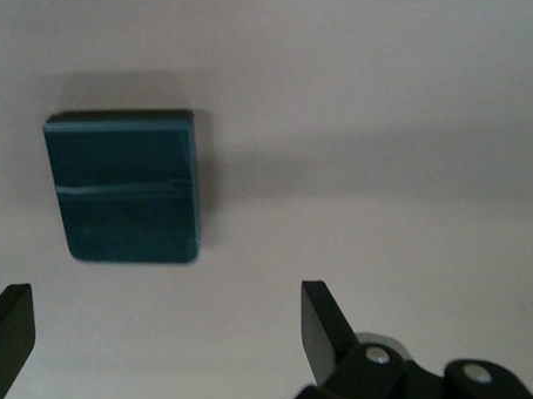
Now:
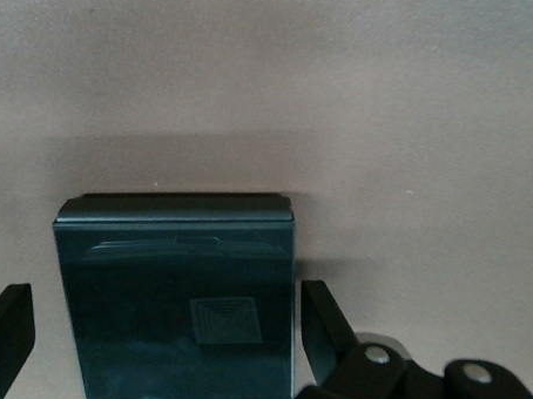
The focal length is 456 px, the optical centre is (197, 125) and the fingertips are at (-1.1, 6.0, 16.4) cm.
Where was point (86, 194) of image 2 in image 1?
[63, 112]
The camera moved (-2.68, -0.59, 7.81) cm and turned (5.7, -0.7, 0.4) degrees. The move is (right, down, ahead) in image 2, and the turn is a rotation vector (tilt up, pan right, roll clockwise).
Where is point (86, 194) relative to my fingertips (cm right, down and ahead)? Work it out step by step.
In image 1: (63, 112)
Lens distortion: small
Without the rotation = (63, 112) rotated by (-5.7, 0.7, -0.4) degrees = (69, 158)
Disparity in y = 158 − 194 = -36 px
Pixels from centre = 158 − 125 = 33 px
Depth = (focal length × move down − pixels from centre × move ahead) ÷ disparity = (456 × (-0.59) − 33 × 7.81) ÷ (-36) = (-269.04 − 257.73) ÷ (-36) = -526.77 ÷ (-36) = 14.6 cm
Right of the camera = (x − centre x) × depth ÷ focal length = (86 − 197) × 14.6 ÷ 456 = -3.6 cm
Down from the camera = (y − centre y) × depth ÷ focal length = (194 − 125) × 14.6 ÷ 456 = 2.2 cm
From the fingertips = (right, down, depth) − fingertips = (-3.6, 2.2, 14.6) − (-1.1, 6.0, 16.4) = (-2.5, -3.8, -1.8) cm
Would closing now pinch that exact spot? no
